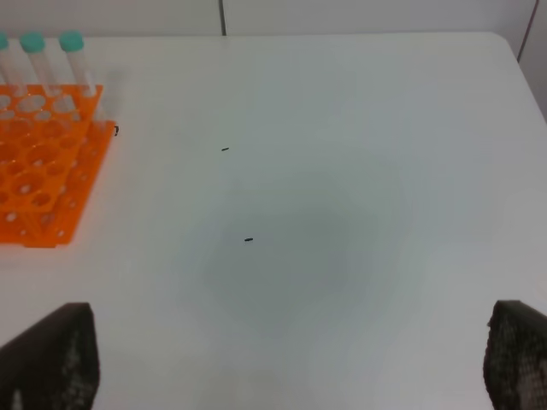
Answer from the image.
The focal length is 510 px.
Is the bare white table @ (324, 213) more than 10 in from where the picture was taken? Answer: yes
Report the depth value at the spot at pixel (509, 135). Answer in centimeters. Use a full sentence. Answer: From where the picture was taken, the spot at pixel (509, 135) is about 55 cm away.
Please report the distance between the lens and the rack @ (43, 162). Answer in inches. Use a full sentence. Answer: The range from the camera to the rack @ (43, 162) is 19 in.
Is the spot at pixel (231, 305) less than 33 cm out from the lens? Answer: no
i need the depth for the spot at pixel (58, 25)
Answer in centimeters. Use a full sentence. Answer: The camera is separated from the spot at pixel (58, 25) by 71 cm.
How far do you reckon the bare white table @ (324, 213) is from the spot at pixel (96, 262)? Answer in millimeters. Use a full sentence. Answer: The segment joining the bare white table @ (324, 213) and the spot at pixel (96, 262) has a length of 210 mm.
